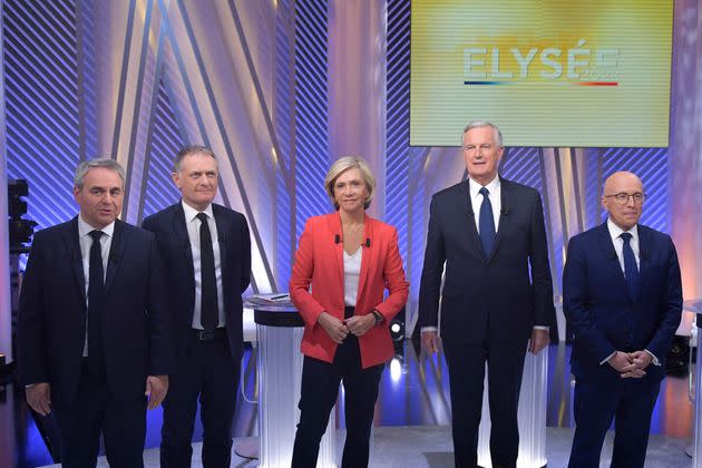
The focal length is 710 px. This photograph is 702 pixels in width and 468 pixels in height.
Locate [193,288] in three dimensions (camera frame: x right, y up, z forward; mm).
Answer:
(-596, -204, 2666)

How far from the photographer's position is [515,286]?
278cm

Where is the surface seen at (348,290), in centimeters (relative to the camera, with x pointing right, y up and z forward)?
(-1, -21, 265)

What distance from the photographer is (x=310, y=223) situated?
2713 mm

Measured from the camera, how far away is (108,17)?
19.7 ft

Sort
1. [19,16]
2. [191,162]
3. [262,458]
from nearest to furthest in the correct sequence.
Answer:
[191,162] → [262,458] → [19,16]

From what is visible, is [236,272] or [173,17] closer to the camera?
[236,272]

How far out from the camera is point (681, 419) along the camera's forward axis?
4492 mm

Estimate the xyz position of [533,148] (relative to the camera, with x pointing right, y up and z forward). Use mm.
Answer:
(1773, 829, 6867)

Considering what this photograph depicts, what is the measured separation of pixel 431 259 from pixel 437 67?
4061 mm

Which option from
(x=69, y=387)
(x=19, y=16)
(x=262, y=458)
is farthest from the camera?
(x=19, y=16)

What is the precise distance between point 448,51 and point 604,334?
4408 mm

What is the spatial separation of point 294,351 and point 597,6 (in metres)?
4.98

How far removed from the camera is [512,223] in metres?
2.79

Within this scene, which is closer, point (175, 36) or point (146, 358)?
point (146, 358)

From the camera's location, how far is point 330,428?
3.26m

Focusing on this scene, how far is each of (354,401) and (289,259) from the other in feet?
13.1

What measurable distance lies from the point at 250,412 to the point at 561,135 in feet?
12.8

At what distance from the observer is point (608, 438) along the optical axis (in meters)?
3.97

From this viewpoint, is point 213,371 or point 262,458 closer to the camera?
point 213,371

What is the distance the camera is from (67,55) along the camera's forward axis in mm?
6055

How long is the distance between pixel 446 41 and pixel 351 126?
1.23m

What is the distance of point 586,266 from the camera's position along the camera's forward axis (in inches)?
106
